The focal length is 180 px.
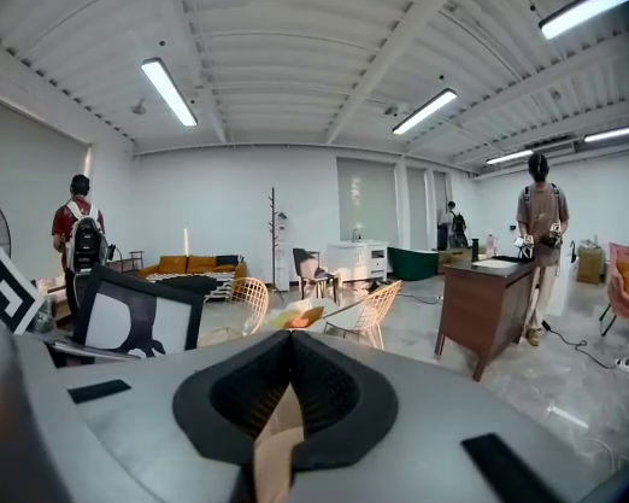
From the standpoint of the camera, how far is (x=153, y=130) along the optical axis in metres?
2.11

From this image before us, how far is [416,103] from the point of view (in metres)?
2.19

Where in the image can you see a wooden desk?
(495, 294)

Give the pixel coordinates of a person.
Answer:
(539, 229)

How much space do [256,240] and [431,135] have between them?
13.186 feet

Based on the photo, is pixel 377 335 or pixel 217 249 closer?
pixel 377 335

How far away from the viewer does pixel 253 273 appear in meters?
3.32

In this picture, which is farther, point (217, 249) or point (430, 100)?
point (217, 249)

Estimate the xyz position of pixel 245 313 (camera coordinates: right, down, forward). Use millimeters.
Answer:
(-893, 818, 2234)

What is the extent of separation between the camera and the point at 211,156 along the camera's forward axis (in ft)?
9.70

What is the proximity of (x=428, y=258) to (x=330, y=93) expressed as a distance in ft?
11.32

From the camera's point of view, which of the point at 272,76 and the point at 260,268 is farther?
the point at 260,268

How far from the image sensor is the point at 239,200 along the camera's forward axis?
124.46 inches

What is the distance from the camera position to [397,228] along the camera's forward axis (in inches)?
164.19

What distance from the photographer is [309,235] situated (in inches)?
138.48

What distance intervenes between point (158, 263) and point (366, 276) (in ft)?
13.39

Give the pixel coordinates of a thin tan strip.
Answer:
(271, 457)

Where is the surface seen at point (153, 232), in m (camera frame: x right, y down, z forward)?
(-3.145, -0.362, 2.793)

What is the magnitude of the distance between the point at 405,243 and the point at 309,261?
2.88m

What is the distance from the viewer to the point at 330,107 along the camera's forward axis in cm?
243.9
